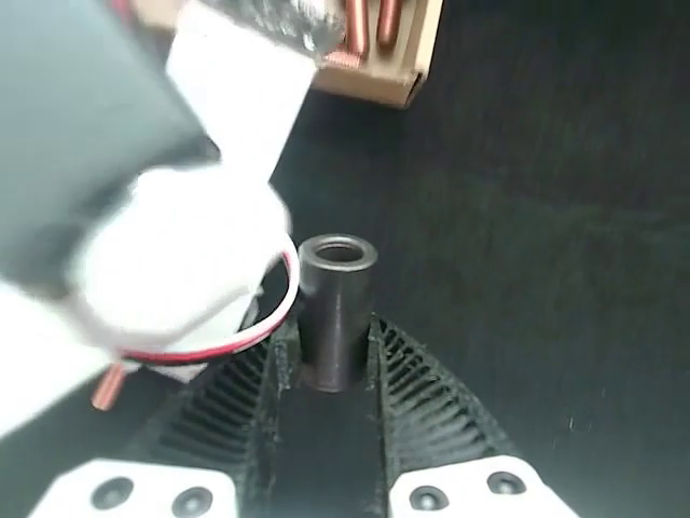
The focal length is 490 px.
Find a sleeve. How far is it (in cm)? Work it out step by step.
Location: (335, 308)
Opposite edges: (335, 392), (338, 233)
Span in the image = √((338 - 335)² + (392 - 233)²) = 159 px
Real span ≈ 4.2 cm
Depth = focal length · real span / span in the image = 490 · 4.2 / 159 = 12.9 cm
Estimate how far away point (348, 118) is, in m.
0.243
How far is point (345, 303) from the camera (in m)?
0.118
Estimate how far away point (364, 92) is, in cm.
22.3
